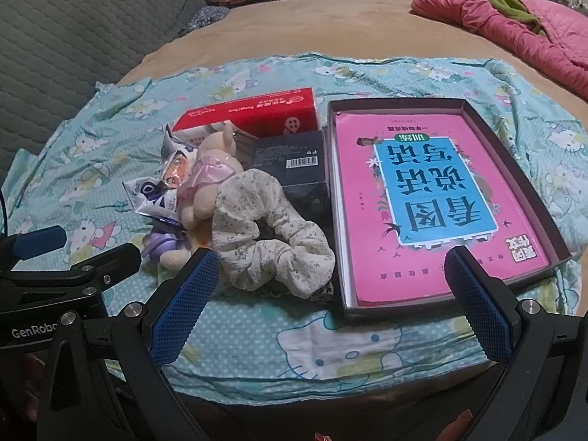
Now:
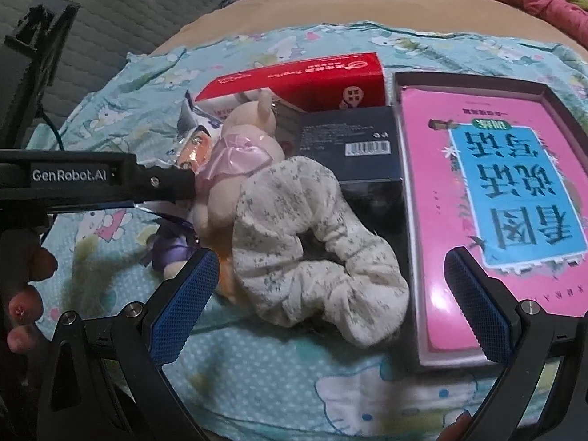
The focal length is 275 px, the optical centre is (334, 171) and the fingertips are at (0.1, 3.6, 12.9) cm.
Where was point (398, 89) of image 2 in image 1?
[333, 114]
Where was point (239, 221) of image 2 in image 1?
[217, 211]
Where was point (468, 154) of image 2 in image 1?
[389, 162]
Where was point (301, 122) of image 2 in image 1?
[254, 145]
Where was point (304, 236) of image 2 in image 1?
[260, 222]
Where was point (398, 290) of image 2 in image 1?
[327, 256]
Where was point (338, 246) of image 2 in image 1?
[283, 229]
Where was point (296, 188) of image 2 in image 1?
[253, 189]
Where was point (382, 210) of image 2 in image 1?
[318, 205]
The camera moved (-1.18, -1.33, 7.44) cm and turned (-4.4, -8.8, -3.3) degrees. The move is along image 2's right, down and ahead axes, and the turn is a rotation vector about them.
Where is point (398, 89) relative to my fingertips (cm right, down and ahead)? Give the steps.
Match in image 1: (333, 114)
Lens distortion: too large to triangulate
Estimated depth ≈ 31.0 cm
Right of the camera ≈ 7.6 cm
Down from the camera ≈ -9.7 cm
From the fingertips = (right, down, depth) − fingertips = (7.6, -9.7, 31.0) − (0.1, 3.6, 12.9) = (7.5, -13.3, 18.1) cm
Is that point where the fingertips would close? no
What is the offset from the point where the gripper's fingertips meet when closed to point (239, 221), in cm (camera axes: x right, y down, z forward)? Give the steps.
Match in image 1: (217, 211)
Lens distortion: small
Corrected for the turn = (217, 211) rotated by (4.4, 8.8, 3.3) degrees = (263, 183)
Disparity in y = 183 − 221 = -38 px
Pixels from centre = 183 − 171 = 12 px
Depth = (focal length × move down − pixels from centre × move ahead) / disparity = (275 × (-1.33) − 12 × 7.44) / (-38) = (-365.75 − 89.28) / (-38) = -455.03 / (-38) = 12.0 cm
Right of the camera ≈ -4.4 cm
Down from the camera ≈ 2.3 cm
From the fingertips = (right, down, depth) − fingertips = (-4.4, 2.3, 12.0) − (0.1, 3.6, 12.9) = (-4.5, -1.3, -0.9) cm
Is that point where the fingertips would close? maybe
